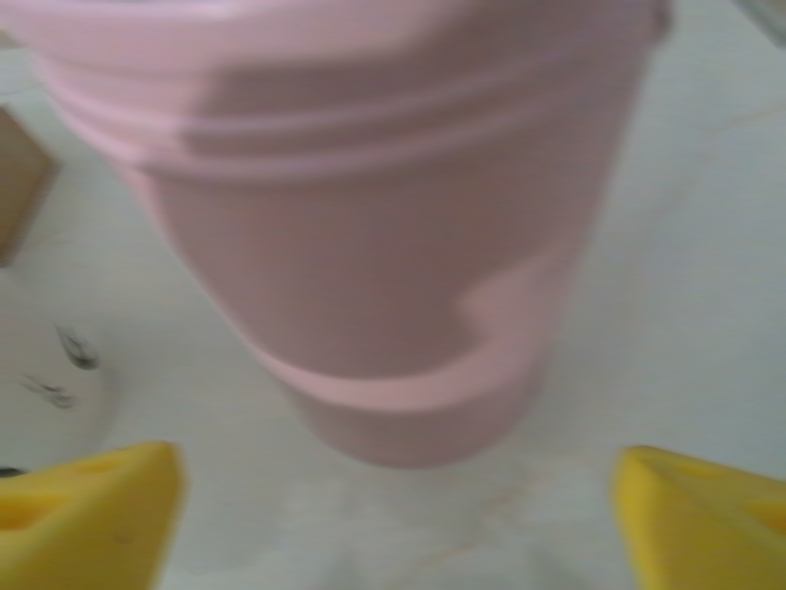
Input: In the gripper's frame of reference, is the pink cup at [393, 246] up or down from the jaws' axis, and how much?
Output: Approximately 4.8 centimeters up.
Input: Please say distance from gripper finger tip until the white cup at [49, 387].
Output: Something like 13.6 centimeters.
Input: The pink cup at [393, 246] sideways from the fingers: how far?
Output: 0.1 centimeters left, roughly.
